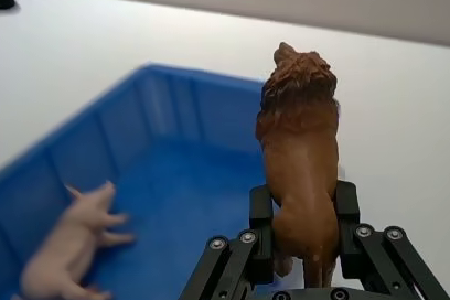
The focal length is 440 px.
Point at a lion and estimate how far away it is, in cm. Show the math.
Position in the image: (298, 142)
Opposite edges: (296, 256), (298, 52)
Apparent size = √((298 - 296)² + (256 - 52)²) = 204 px
True size ≈ 7.6 cm
Distance from the camera = focal length · true size / apparent size = 440 · 7.6 / 204 = 16.4 cm
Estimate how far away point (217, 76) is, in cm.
35.2
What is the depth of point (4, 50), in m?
0.564
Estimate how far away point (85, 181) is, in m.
0.321
